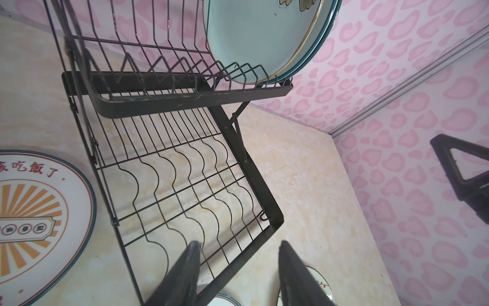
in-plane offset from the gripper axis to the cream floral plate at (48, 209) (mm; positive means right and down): -278, 94
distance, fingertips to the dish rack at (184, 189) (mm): 285
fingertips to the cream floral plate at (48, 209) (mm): 319
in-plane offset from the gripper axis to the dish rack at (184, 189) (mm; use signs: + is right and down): -114, 137
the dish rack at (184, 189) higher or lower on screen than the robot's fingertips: higher
